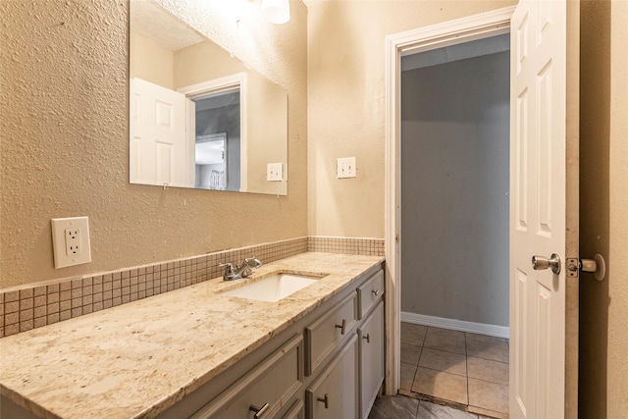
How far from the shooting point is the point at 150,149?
3.42 ft

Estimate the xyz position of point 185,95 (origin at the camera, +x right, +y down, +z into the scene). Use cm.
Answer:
(-50, -45, 118)

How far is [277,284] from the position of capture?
4.82 ft

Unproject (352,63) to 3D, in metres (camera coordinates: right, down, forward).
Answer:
(0.24, -0.92, 1.91)

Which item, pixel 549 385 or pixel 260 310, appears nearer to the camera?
pixel 260 310

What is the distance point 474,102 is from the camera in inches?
104

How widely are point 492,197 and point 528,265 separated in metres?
1.50

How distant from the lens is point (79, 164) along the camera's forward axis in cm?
84

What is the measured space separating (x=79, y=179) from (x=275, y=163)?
1.01 metres

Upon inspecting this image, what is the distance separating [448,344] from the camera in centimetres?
241

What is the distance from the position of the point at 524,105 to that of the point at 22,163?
1742 millimetres

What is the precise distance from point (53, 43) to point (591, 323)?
1.84 metres

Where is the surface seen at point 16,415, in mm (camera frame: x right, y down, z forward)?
(-513, 355, 520)

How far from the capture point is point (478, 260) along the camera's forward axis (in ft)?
8.59

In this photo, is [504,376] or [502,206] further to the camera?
[502,206]

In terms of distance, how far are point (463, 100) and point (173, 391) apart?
116 inches

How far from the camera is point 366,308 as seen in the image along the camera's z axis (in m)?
1.45

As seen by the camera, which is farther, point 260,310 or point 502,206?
point 502,206

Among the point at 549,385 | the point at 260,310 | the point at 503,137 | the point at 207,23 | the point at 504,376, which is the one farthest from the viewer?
the point at 503,137

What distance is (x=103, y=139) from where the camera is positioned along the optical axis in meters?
0.90

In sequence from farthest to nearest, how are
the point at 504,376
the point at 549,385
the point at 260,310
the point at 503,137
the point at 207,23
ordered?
1. the point at 503,137
2. the point at 504,376
3. the point at 207,23
4. the point at 549,385
5. the point at 260,310

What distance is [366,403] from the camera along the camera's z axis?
143cm

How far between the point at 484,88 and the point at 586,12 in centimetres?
165
